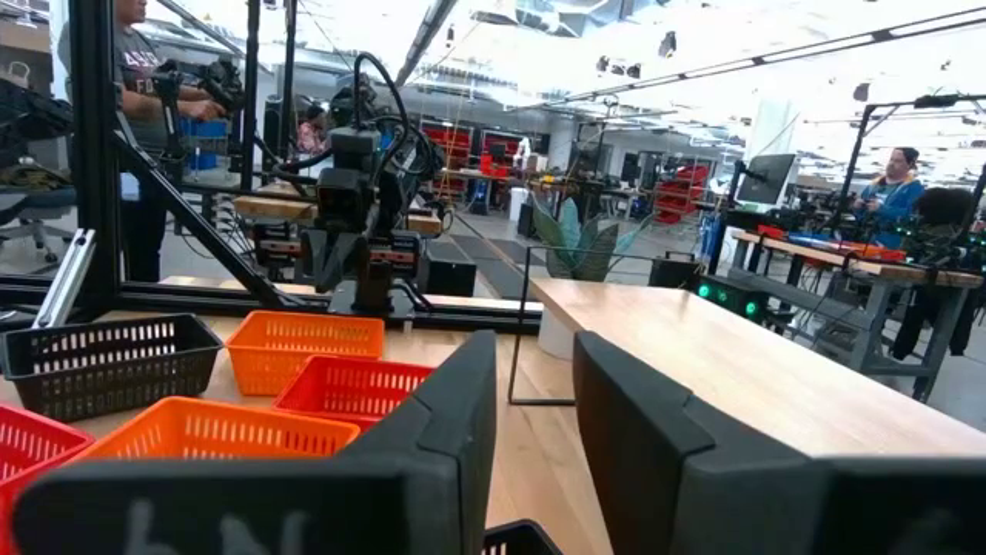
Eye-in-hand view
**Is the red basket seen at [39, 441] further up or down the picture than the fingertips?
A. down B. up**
A

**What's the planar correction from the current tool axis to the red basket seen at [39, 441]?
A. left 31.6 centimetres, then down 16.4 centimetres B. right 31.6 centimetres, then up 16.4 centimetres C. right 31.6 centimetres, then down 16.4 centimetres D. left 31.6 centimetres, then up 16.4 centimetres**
A

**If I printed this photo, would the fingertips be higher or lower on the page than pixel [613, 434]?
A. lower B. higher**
B

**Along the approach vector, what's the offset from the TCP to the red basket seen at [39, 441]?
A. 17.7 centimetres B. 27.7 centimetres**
A

